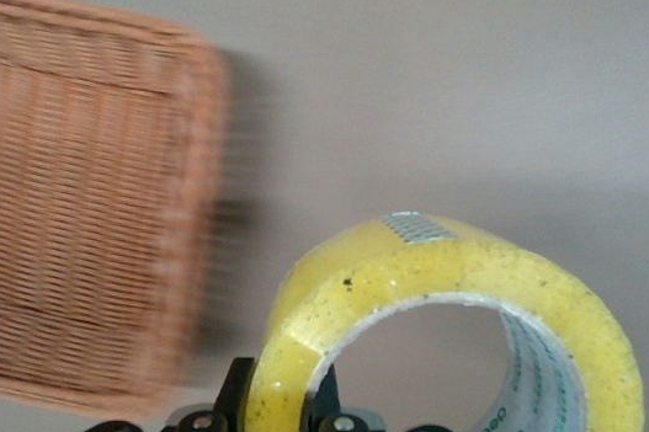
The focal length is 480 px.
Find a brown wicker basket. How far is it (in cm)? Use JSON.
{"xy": [69, 120], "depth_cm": 32.9}
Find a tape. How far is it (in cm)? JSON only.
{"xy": [562, 425], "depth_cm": 13.9}
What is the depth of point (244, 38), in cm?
32.2
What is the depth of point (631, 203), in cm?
33.6
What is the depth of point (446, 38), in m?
0.32
